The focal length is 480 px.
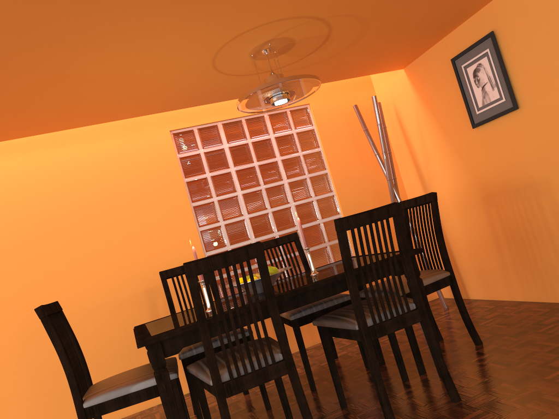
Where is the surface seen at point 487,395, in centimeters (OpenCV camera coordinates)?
(79, 70, 183)

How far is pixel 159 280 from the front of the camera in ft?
10.4

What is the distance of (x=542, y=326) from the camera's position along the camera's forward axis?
7.96 feet

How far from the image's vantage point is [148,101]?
2661 millimetres

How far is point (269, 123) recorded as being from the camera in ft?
11.8

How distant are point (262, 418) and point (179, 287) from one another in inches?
33.3

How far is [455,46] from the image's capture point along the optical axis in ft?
9.77

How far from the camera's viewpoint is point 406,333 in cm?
227

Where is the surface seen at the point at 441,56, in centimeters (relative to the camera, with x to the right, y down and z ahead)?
(104, -98, 311)

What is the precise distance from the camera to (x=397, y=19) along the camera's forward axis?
2.52 m

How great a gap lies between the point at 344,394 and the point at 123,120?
2.22m

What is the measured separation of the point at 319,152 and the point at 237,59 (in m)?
1.37

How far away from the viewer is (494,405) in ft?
5.69

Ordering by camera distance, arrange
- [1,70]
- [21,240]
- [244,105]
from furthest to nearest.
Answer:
[21,240] → [244,105] → [1,70]

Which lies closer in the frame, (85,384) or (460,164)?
(85,384)

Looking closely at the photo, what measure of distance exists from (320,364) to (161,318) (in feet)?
3.46

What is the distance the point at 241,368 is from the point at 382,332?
553mm

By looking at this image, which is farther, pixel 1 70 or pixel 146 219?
pixel 146 219

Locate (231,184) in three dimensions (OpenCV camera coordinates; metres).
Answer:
(-0.34, -0.18, 3.43)

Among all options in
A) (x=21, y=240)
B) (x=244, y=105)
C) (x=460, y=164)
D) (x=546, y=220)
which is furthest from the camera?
(x=460, y=164)

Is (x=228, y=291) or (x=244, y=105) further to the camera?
(x=228, y=291)

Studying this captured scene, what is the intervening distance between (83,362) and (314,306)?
3.68ft

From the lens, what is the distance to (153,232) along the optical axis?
3.20m
